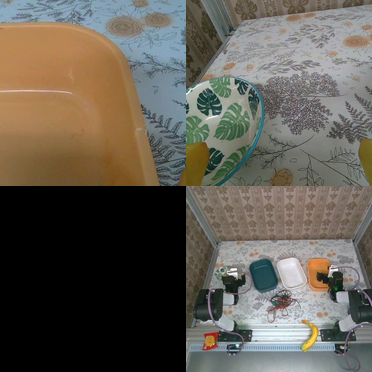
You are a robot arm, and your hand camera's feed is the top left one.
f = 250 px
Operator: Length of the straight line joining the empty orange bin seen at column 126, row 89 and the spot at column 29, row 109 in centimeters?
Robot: Around 9.3 centimeters
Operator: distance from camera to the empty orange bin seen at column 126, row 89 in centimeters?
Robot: Around 13.7 centimeters
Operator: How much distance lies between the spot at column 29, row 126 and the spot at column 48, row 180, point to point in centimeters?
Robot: Around 4.5 centimeters
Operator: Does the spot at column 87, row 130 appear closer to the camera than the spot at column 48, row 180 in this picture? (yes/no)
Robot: No
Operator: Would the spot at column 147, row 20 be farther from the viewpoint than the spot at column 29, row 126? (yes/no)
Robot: Yes
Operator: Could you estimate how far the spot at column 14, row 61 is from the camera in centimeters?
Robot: Around 18.7 centimeters
